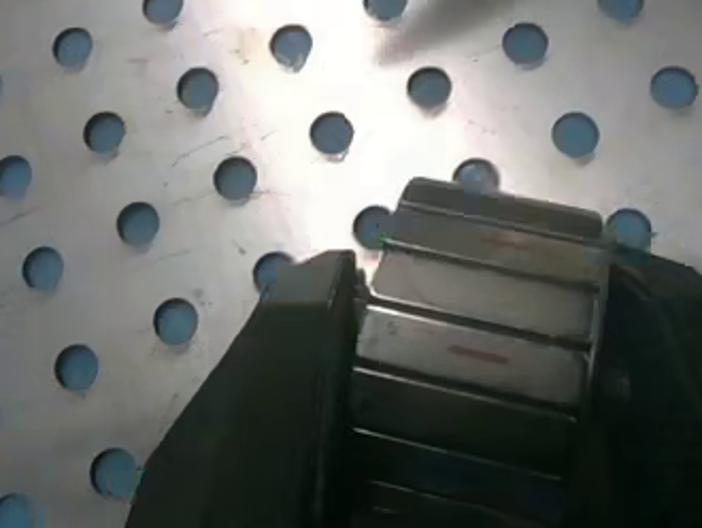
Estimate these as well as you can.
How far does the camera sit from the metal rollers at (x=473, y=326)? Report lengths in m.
0.083 m
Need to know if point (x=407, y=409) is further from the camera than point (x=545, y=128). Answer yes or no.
no
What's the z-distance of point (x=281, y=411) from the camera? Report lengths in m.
0.067 m
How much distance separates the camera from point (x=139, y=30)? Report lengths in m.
0.124 m
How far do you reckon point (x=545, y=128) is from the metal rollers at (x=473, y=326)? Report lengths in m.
0.041 m
